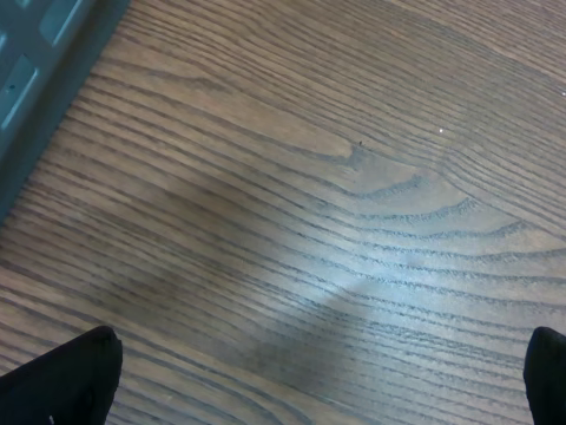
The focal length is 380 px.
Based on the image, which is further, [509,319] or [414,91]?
[414,91]

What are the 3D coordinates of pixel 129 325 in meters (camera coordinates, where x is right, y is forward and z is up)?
(-0.069, 0.179, -0.051)

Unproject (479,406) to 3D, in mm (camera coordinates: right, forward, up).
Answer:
(96, 177, -95)

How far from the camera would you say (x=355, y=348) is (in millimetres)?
180

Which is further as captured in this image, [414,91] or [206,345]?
[414,91]

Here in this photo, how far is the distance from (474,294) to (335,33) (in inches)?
6.22

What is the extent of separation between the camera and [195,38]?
206 millimetres

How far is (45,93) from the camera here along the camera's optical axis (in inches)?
6.48

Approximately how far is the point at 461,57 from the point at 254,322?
18.4 centimetres

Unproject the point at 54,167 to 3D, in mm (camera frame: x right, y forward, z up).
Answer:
(-107, 191, 21)

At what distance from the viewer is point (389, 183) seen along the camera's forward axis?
0.195 m

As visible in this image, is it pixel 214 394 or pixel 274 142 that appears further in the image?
pixel 274 142

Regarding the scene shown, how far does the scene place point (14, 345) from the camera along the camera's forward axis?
0.578ft

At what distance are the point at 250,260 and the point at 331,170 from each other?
0.061m

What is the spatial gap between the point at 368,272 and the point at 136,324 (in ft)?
0.364

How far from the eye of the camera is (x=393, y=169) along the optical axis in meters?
0.197

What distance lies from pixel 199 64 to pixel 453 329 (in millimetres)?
187

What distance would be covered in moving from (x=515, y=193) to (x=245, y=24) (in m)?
0.172

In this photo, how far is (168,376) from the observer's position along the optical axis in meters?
0.176

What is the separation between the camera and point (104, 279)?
0.182m

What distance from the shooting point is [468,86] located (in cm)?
20.7
